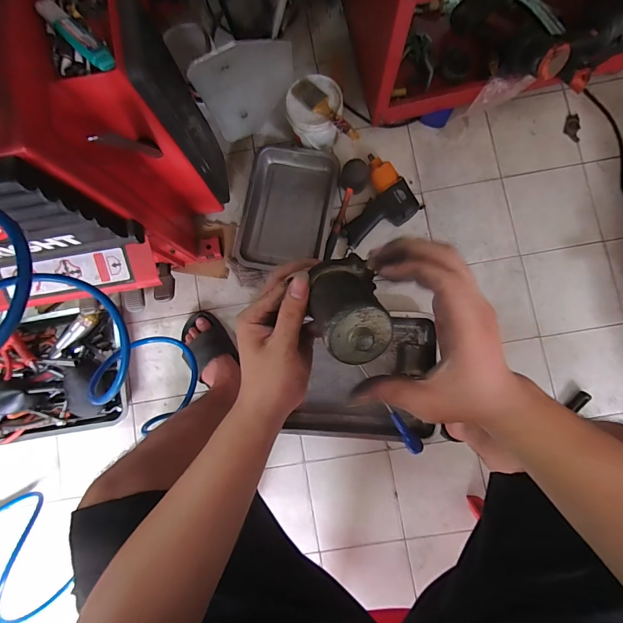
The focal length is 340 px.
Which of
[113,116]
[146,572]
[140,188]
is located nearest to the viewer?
[146,572]

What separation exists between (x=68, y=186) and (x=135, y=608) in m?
0.451

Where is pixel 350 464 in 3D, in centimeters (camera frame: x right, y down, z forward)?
(9.3, 36.7, 82.6)

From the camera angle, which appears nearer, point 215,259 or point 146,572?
point 146,572

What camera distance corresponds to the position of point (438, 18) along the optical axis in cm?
85.3

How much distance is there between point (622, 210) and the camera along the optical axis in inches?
33.82

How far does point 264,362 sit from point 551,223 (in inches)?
35.41

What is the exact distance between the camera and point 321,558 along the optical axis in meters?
0.808

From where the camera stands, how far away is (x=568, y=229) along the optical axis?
2.806ft

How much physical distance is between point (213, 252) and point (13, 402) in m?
0.573

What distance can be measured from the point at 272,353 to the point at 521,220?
2.787 feet

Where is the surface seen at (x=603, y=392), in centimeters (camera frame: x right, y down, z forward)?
(68.9, 19.2, 82.2)

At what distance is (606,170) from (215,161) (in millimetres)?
959

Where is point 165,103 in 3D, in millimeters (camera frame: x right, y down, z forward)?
(-203, -288, 468)

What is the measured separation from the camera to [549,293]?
2.742ft

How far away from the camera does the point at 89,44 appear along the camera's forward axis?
388mm

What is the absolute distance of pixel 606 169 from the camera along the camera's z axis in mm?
870

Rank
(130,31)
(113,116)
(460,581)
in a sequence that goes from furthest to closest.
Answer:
(113,116) > (130,31) > (460,581)

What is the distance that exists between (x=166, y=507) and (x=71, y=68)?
0.501 meters

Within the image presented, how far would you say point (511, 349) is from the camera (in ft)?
2.730

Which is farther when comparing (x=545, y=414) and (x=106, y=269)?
(x=106, y=269)

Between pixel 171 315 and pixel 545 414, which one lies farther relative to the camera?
pixel 171 315

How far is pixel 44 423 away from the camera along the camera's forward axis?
0.825 m
